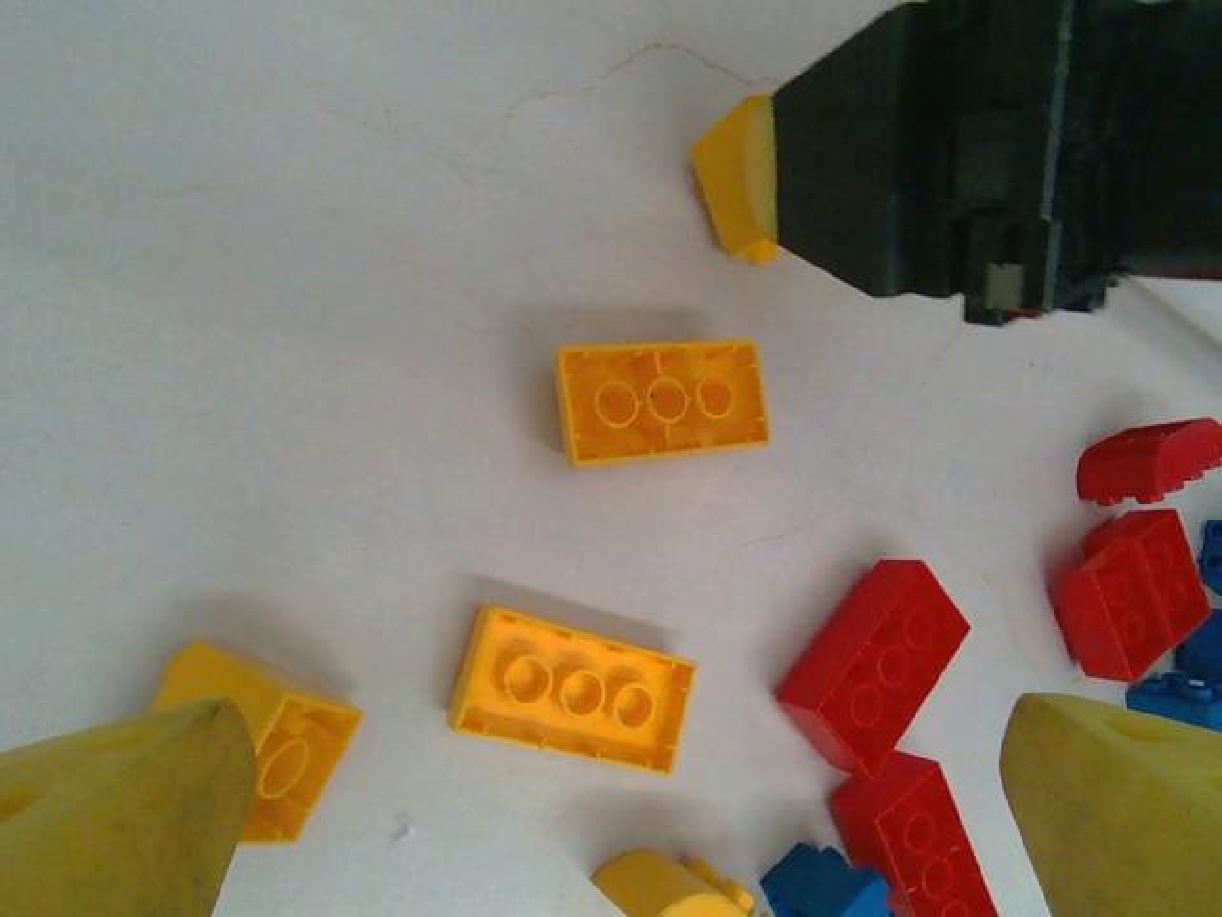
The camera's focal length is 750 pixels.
Operator: If a robot misplaced the yellow lego at [548, 686] onto the red lego at [854, 692]'s location, which direction in the image fixes it, right or left?
1. left
2. right
Robot: 1
Operator: Interpolating halfway from the yellow lego at [548, 686] toward the red lego at [854, 692], is the new point to the right or left of where you started?
1. right
2. left
Robot: 1
